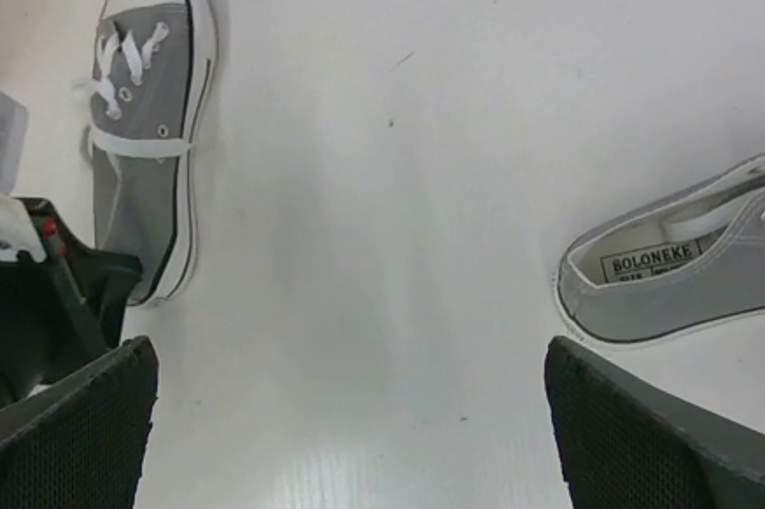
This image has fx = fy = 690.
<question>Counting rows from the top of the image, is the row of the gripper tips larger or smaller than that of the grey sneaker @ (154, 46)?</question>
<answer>The row number is larger for the gripper tips.</answer>
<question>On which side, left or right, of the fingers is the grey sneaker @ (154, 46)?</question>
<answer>Pretty sure it's left.</answer>
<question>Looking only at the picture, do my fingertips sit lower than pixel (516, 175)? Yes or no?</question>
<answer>Yes.</answer>
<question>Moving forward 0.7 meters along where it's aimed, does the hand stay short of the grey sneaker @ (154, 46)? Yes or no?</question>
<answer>No.</answer>
